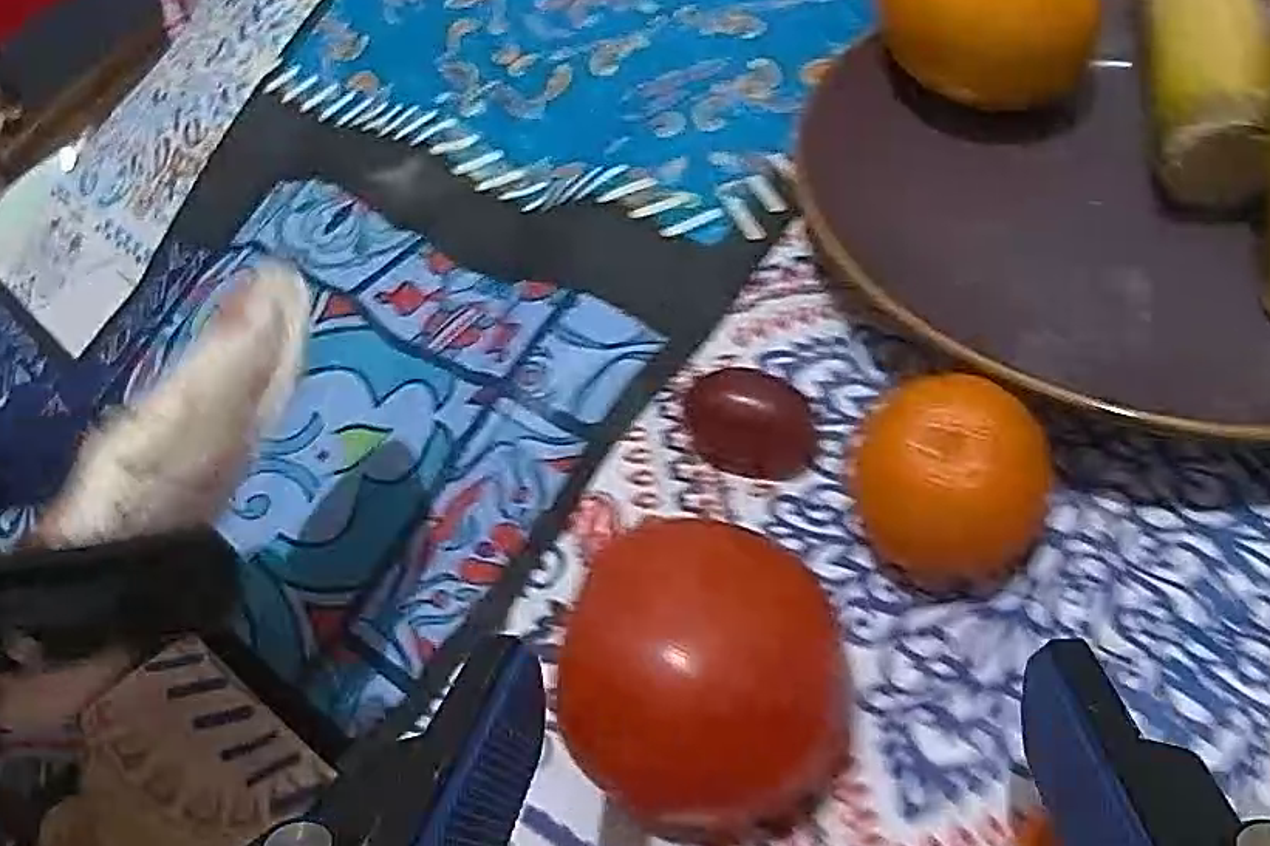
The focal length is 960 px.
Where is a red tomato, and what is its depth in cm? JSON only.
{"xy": [706, 696], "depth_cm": 13.2}
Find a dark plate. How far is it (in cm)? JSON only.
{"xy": [1023, 242], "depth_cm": 22.2}
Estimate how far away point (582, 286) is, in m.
0.230
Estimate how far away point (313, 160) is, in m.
0.292
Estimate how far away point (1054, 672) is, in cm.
10.8
